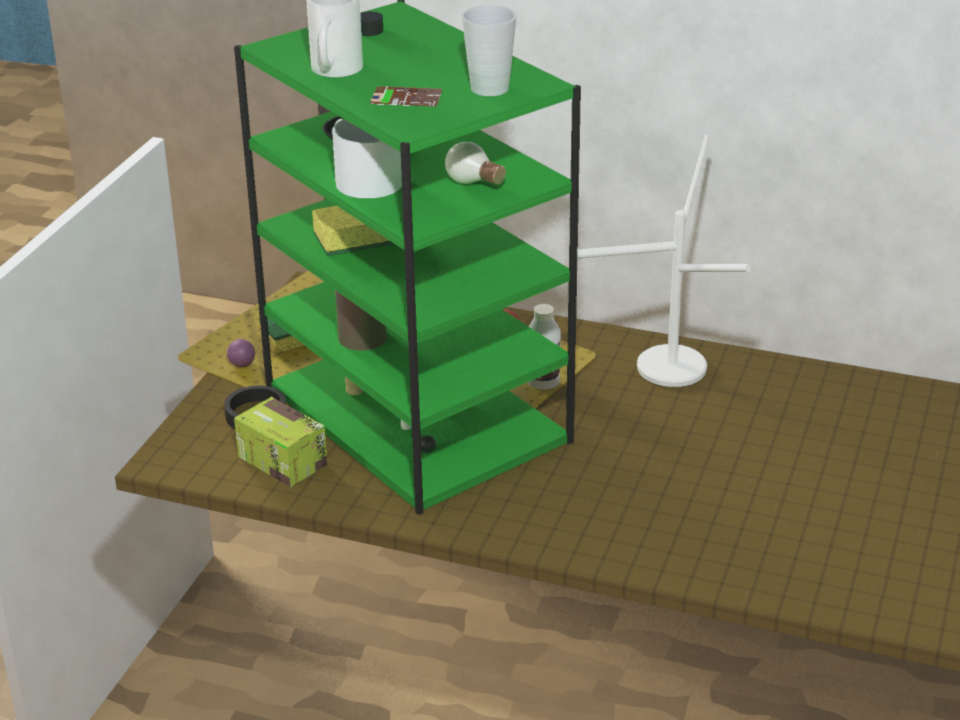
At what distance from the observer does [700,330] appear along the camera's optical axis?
3.045 meters

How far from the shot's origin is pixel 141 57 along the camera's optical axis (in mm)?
3984

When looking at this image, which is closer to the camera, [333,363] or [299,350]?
[333,363]

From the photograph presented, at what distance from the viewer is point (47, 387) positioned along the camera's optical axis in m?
2.725

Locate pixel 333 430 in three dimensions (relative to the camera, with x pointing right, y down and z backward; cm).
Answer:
(-21.5, 10.4, -254.5)

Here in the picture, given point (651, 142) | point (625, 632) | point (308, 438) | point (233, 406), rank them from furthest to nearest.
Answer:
1. point (625, 632)
2. point (651, 142)
3. point (233, 406)
4. point (308, 438)

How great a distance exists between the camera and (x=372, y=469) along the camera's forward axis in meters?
2.476

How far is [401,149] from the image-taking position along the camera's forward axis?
210.0 cm

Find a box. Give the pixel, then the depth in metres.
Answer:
(281, 441), 2.432 metres

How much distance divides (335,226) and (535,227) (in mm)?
700

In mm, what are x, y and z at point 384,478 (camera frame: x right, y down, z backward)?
(-135, 168, -2454)

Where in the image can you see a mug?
(335, 37)

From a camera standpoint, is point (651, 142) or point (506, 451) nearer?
point (506, 451)

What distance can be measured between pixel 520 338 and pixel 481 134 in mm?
298

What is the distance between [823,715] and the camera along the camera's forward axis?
303.7 cm

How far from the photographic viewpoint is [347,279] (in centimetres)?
237.2

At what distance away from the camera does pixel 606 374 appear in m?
2.696

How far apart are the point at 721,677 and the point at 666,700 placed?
0.119 m

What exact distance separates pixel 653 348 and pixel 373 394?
1.785 ft
